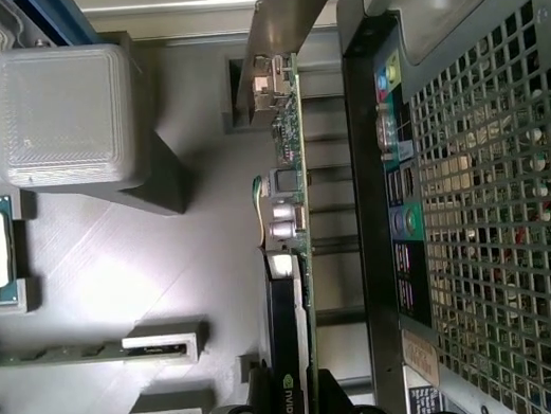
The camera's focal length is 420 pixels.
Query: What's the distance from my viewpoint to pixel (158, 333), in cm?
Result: 20.4 cm
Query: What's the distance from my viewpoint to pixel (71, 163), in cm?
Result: 8.4 cm
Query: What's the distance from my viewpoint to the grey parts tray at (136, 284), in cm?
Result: 21.8 cm
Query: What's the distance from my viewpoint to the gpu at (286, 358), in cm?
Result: 13.1 cm
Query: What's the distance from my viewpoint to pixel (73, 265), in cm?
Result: 21.5 cm
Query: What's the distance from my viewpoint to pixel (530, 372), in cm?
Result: 11.9 cm
